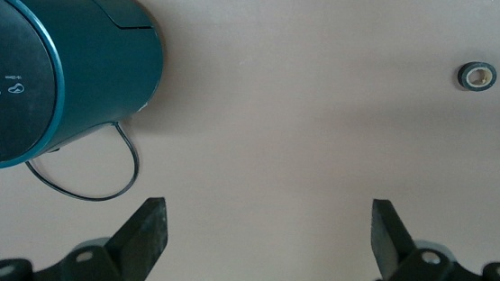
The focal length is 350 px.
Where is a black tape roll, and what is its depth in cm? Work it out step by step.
Location: (477, 76)
Endpoints: (457, 76), (496, 76)
Apparent span = 496 - 457 = 39 px
Actual span ~ 6.2 cm
Distance from the camera = focal length * actual span / apparent span = 350 * 6.2 / 39 = 55.6 cm
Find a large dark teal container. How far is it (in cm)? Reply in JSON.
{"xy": [72, 77], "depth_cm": 39.3}
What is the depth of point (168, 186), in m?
0.657
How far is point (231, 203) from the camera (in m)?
0.654
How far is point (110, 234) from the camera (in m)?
0.683
